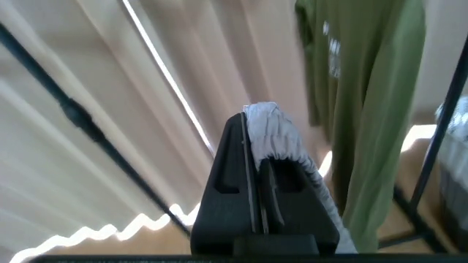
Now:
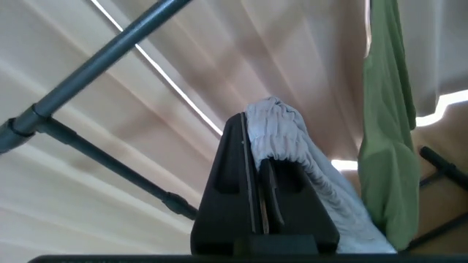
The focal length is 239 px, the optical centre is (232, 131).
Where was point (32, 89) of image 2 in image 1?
out of view
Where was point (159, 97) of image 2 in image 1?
[104, 10]
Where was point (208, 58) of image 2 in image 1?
out of view
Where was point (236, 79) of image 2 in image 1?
[195, 20]
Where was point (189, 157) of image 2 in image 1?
[131, 97]
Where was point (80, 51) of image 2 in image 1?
out of view
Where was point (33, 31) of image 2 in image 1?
out of view
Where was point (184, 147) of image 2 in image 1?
[126, 82]
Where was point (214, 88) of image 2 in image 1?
[169, 22]
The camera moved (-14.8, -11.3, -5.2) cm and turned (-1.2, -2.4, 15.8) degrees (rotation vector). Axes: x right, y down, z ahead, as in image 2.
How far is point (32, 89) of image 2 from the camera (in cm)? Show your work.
Same point in image 1: out of view, so can't triangulate
Depth ≈ 49.6 cm
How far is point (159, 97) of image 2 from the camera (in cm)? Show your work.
Same point in image 1: (104, 10)
Lens distortion: small
Corrected for the turn = (104, 10) rotated by (1.2, 2.4, -15.8) degrees = (87, 44)
Parallax in x = 87 - 159 = -72 px
Pixels from centre = 87 - 232 = -145 px
Depth = (focal length × move right - pixels from centre × move ahead) / parallax = (239 × (-14.8) - (-145) × (-5.2)) / (-72) = (-3537.2 - 754) / (-72) = -4291.2 / (-72) = 59.6 cm
